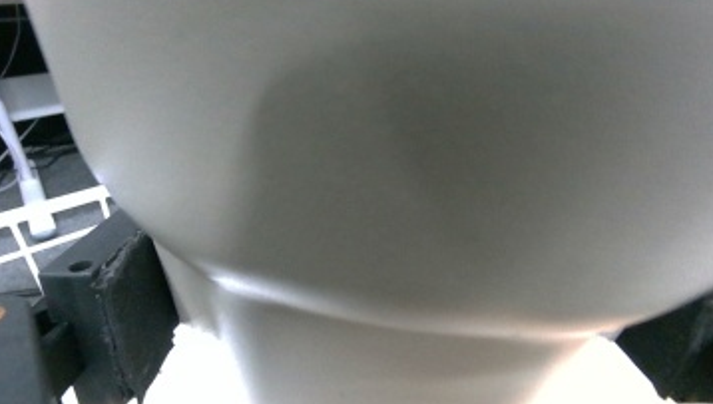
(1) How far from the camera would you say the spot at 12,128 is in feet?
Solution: approximately 4.6 ft
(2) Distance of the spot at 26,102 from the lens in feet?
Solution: approximately 4.8 ft
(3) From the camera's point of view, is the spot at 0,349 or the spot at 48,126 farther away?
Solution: the spot at 48,126
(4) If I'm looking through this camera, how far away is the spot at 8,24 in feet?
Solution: approximately 4.8 ft
